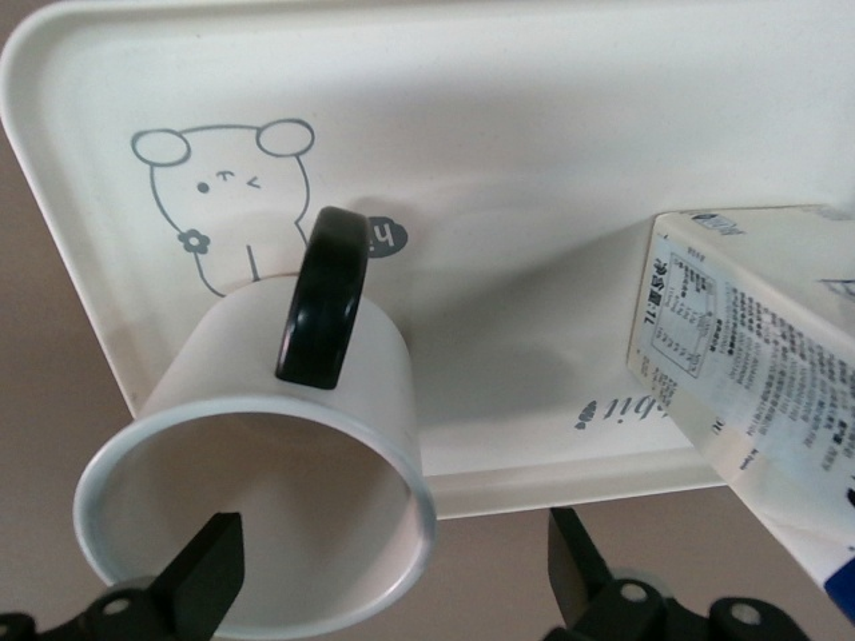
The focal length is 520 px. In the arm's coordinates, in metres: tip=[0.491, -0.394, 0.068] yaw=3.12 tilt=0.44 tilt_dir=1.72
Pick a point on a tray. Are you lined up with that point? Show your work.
Tray: pixel (536, 162)
Where the gripper would land: (399, 521)
Error right in the picture ≈ 0.055 m
Error up in the picture ≈ 0.095 m
Picture right, in the arm's axes = (cos(yaw), sin(yaw)) = (cos(3.12), sin(3.12)) = (-1.000, 0.022)
Picture up, in the arm's axes = (-sin(yaw), cos(yaw)) = (-0.022, -1.000)
Move = error right · picture right + error up · picture up = 0.055 · (-1.000, 0.022) + 0.095 · (-0.022, -1.000) = (-0.057, -0.094) m
Target = tip + move = (0.491, -0.394) + (-0.057, -0.094) = (0.434, -0.488) m
Distance to move = √((-0.057)² + (-0.094)²) = 0.110 m
Lined up (within 0.02 m)? 0.110 ≥ 0.02, so no
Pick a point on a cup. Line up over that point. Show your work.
Cup: pixel (269, 401)
Where the gripper would land: (399, 521)
Error right in the picture ≈ -0.028 m
Error up in the picture ≈ 0.061 m
Picture right, in the arm's axes = (cos(yaw), sin(yaw)) = (cos(3.12), sin(3.12)) = (-1.000, 0.022)
Picture up, in the arm's axes = (-sin(yaw), cos(yaw)) = (-0.022, -1.000)
Move = error right · picture right + error up · picture up = -0.028 · (-1.000, 0.022) + 0.061 · (-0.022, -1.000) = (0.027, -0.062) m
Target = tip + move = (0.491, -0.394) + (0.027, -0.062) = (0.518, -0.456) m
Distance to move = √(0.027² + (-0.062)²) = 0.068 m
Lined up already (within 0.02 m)? 0.068 ≥ 0.02, so no
